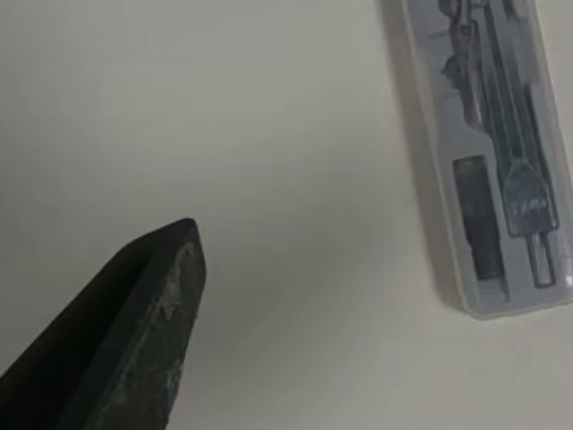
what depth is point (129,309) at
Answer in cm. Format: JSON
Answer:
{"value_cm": 10.3}
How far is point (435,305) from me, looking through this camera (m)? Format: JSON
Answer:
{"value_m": 0.269}
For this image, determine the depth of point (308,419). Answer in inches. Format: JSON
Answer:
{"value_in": 10.9}
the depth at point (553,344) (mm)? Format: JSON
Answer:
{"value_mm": 261}
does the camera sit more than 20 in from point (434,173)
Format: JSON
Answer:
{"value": false}
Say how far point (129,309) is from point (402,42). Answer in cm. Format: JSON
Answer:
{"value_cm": 18.8}
